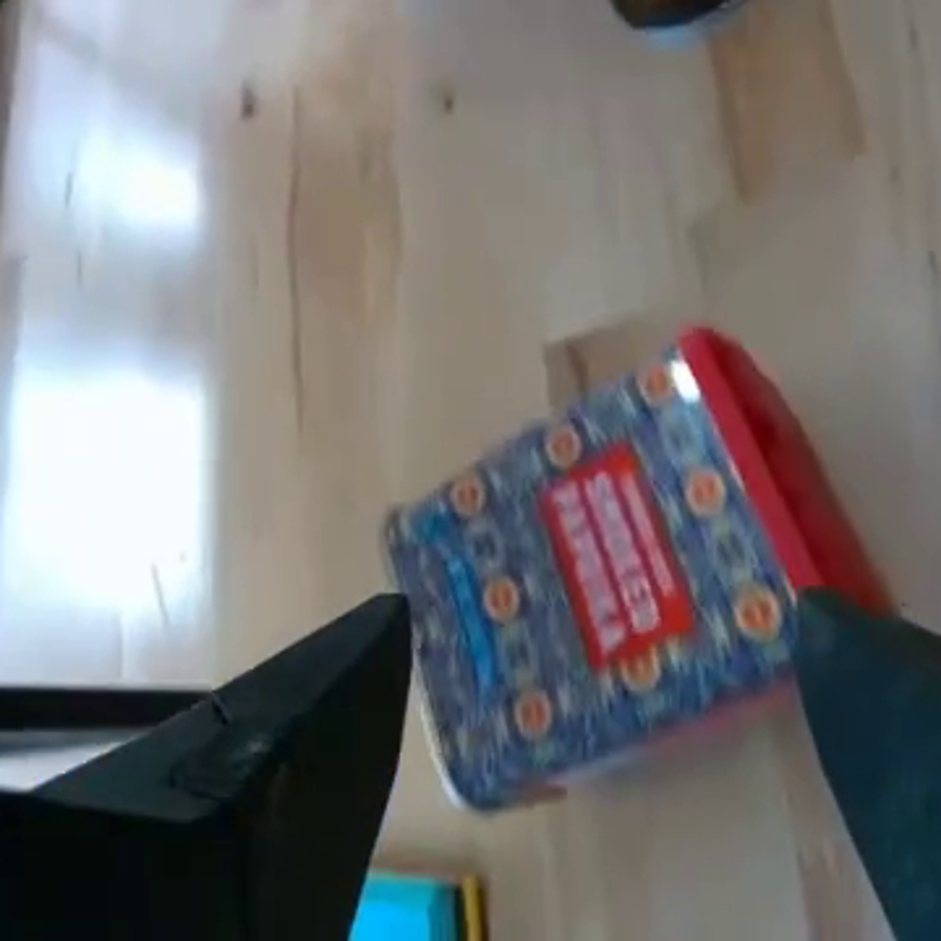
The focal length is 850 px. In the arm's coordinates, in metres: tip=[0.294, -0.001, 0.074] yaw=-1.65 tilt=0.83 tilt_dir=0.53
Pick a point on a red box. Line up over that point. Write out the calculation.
Red box: at (602, 565)
Spot straight below the gripper: (703, 648)
Gap right in the picture ≈ -0.016 m
Gap up in the picture ≈ 0.016 m
Picture right, in the arm's axes = (cos(yaw), sin(yaw)) = (cos(-1.65), sin(-1.65)) = (-0.079, -0.997)
Picture up, in the arm's axes = (-sin(yaw), cos(yaw)) = (0.997, -0.079)
Move = gap right × picture right + gap up × picture up = -0.016 × (-0.079, -0.997) + 0.016 × (0.997, -0.079) = (0.017, 0.015) m
Target = tip + move = (0.294, -0.001) + (0.017, 0.015) = (0.311, 0.014) m
Distance to move = √(0.017² + 0.015²) = 0.023 m
Lined up before the move (within 0.02 m)? 0.023 ≥ 0.02, so no
